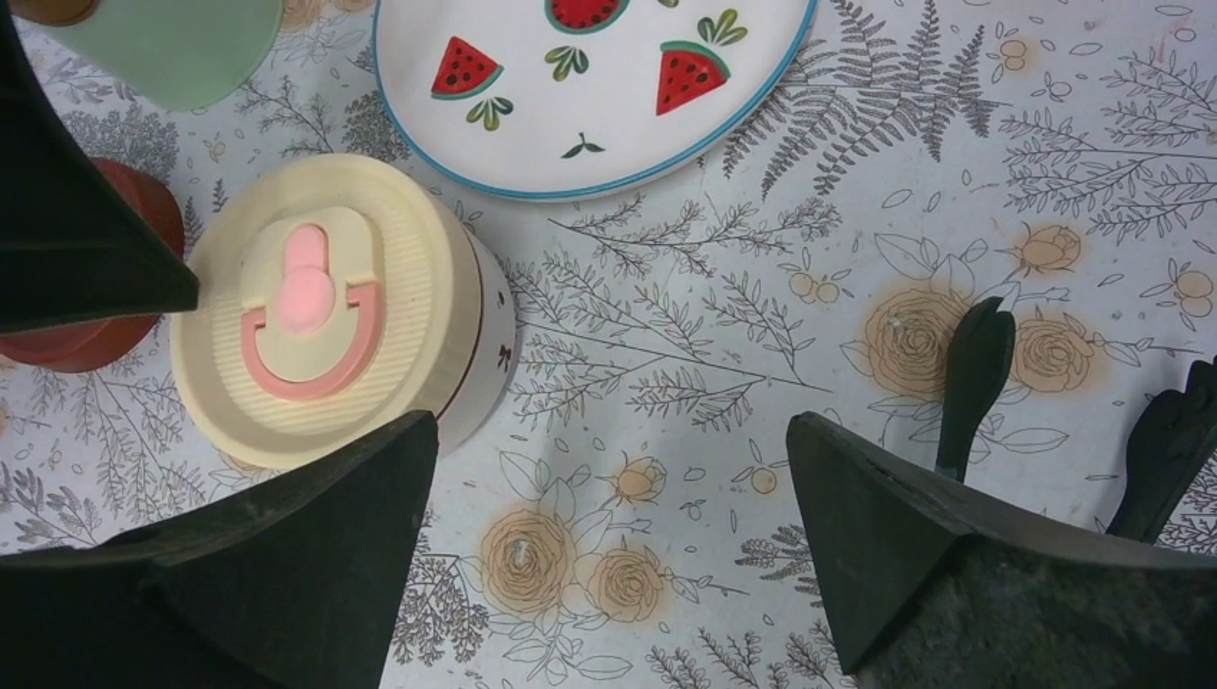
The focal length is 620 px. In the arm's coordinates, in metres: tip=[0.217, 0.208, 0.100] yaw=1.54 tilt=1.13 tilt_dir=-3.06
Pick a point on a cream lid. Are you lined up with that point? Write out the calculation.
Cream lid: pixel (323, 343)
Where the gripper would land, going straight down: (675, 457)
Error right in the image ≈ -0.109 m
Error up in the image ≈ 0.037 m
Image right, in the arm's axes = (cos(yaw), sin(yaw)) = (cos(1.54), sin(1.54)) = (0.031, 1.000)
Image up, in the arm's axes = (-sin(yaw), cos(yaw)) = (-1.000, 0.031)
Move = error right · image right + error up · image up = -0.109 · (0.031, 1.000) + 0.037 · (-1.000, 0.031) = (-0.040, -0.108) m
Goal = tip + move = (0.217, 0.208) + (-0.040, -0.108) = (0.177, 0.100) m
Distance to move = √((-0.040)² + (-0.108)²) = 0.115 m
Lined up (within 0.02 m)? 0.115 ≥ 0.02, so no
